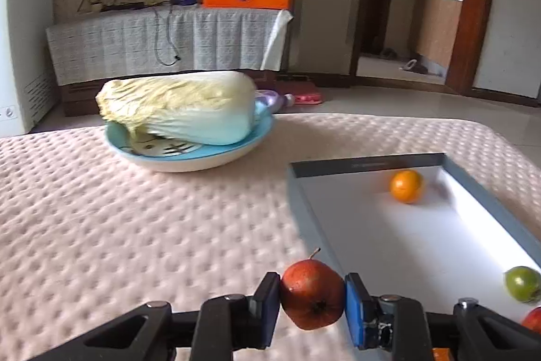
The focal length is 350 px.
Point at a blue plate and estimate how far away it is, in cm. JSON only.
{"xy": [163, 160], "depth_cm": 32.4}
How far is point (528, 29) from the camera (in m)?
2.19
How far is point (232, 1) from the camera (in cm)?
141.9
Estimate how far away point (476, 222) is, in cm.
31.4
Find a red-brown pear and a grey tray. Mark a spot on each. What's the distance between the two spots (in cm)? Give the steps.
Red-brown pear: pixel (312, 301), depth ≈ 13.6 cm
Grey tray: pixel (304, 205), depth ≈ 26.4 cm
Gap in the image plane ≈ 3.7 cm
Depth gap = 26.4 - 13.6 = 12.8 cm
Distance = √(gap in the image plane² + depth gap²) = √(3.7² + 12.8²) = 13.3 cm
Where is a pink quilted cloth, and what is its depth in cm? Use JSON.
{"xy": [78, 233], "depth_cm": 26.1}
